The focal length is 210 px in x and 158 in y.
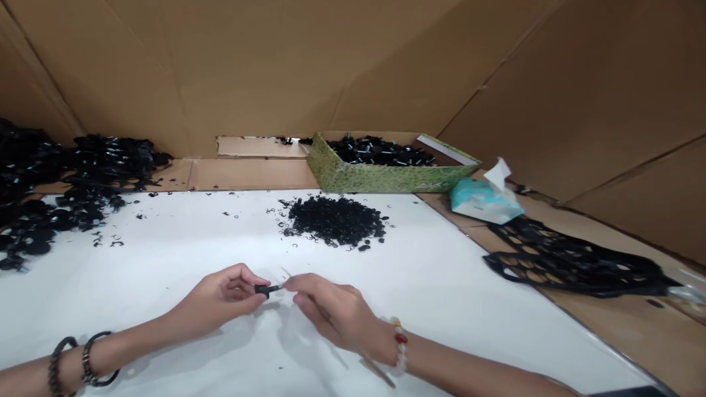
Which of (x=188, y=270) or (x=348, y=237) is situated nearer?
(x=188, y=270)

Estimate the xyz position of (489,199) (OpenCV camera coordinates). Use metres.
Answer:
(0.241, 0.005, 0.560)

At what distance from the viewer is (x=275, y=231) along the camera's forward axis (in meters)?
0.359

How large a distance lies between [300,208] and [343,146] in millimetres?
264

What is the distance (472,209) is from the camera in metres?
0.564

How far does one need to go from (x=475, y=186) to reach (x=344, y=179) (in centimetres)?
28.0

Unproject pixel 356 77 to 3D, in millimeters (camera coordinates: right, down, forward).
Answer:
(3, -362, 533)

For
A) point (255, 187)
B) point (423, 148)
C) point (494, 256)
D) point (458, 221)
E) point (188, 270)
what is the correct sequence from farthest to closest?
point (423, 148), point (458, 221), point (494, 256), point (255, 187), point (188, 270)

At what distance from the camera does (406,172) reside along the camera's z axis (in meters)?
0.509

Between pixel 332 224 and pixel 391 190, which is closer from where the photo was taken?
pixel 332 224

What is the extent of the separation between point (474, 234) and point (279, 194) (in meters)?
0.392

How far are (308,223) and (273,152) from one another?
364 millimetres

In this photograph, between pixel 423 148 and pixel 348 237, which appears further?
pixel 423 148

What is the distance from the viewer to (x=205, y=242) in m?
0.286

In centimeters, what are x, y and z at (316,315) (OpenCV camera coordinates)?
(-3.3, 15.6, 21.4)

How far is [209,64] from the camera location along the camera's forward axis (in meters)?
0.342

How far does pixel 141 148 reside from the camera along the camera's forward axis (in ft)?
1.057

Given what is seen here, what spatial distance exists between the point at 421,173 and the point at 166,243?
1.719ft

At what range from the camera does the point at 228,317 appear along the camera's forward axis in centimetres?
17.9

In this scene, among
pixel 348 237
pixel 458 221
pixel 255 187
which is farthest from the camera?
pixel 458 221

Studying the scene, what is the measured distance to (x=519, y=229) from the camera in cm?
58.8

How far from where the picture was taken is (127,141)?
322mm

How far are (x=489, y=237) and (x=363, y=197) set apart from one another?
0.782 feet
